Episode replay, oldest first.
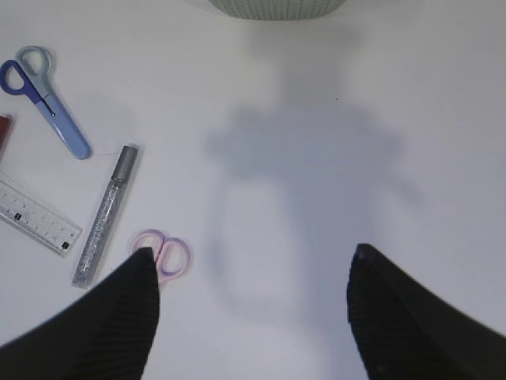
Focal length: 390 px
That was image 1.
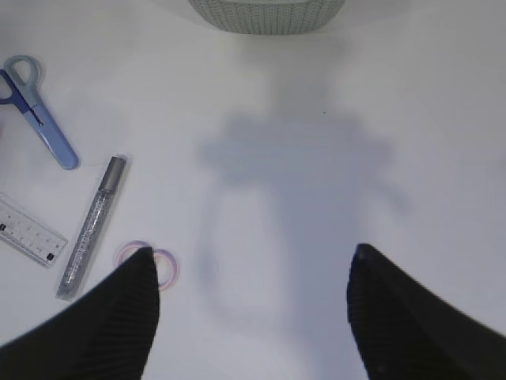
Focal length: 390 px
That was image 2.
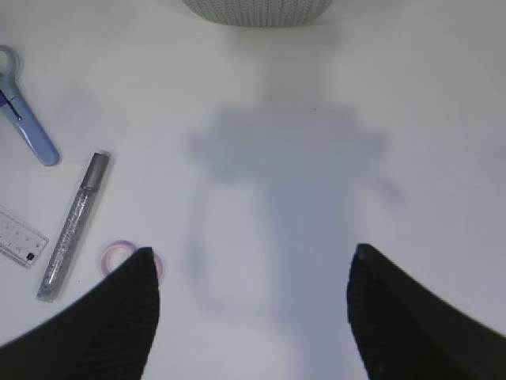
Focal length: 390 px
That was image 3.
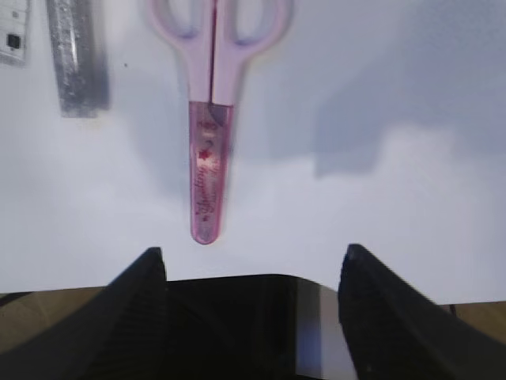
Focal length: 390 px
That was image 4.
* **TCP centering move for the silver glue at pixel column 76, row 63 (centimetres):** 7 left, then 5 up
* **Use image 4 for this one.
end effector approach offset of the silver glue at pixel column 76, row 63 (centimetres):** 6
